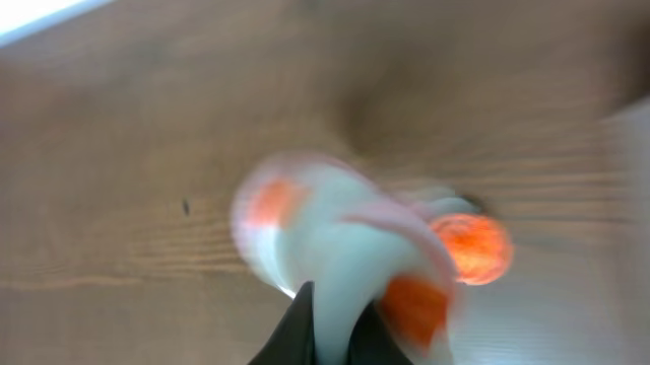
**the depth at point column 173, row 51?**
36.7 cm

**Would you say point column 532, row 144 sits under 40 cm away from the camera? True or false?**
true

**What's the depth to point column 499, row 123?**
26.1 cm

